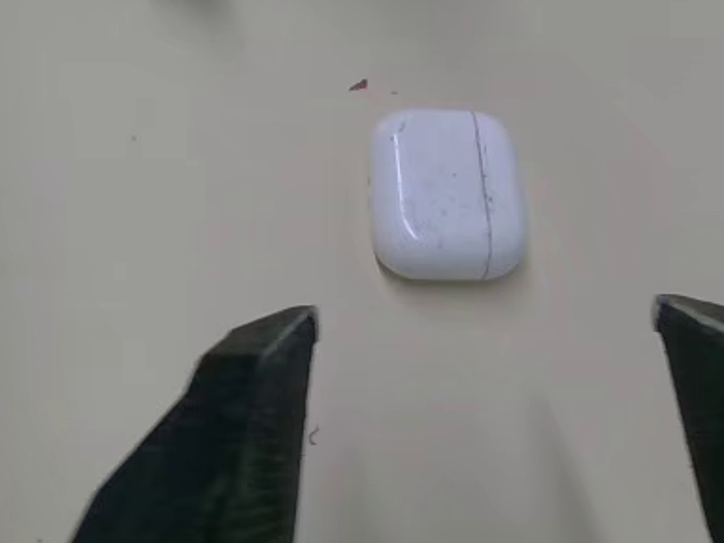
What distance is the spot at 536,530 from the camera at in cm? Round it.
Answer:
18 cm
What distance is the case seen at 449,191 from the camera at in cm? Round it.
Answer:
21 cm
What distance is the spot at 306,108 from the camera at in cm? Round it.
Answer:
22 cm
